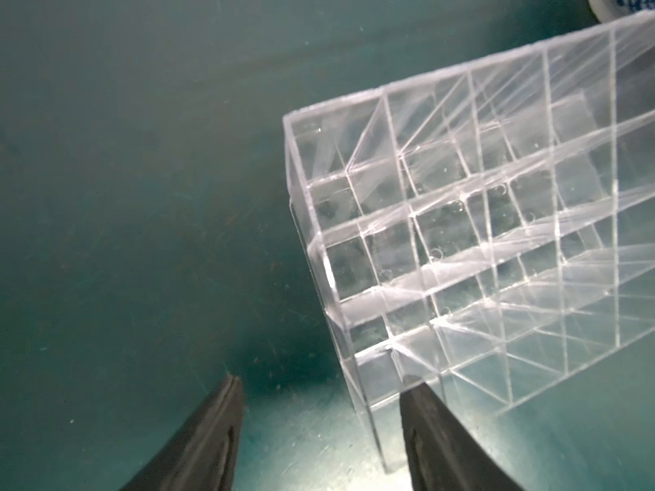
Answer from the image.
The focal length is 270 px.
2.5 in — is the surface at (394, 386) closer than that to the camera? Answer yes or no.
No.
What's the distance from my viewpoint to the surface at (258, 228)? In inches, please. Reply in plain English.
The surface at (258, 228) appears at a camera distance of 4.8 in.
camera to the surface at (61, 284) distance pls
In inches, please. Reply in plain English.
The surface at (61, 284) appears at a camera distance of 4.3 in.
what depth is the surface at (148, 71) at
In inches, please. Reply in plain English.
From where the picture was taken, the surface at (148, 71) is about 4.8 in away.
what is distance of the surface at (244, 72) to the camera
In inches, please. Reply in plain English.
Looking through the camera, the surface at (244, 72) is about 5.0 in away.
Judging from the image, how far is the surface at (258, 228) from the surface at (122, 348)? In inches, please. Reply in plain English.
Taking depth into account, the surface at (258, 228) and the surface at (122, 348) are 2.8 in apart.
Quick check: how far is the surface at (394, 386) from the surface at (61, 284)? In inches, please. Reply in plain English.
The distance separating the surface at (394, 386) and the surface at (61, 284) is roughly 5.7 in.
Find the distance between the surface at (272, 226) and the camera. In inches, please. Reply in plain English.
The camera is separated from the surface at (272, 226) by 4.8 in.
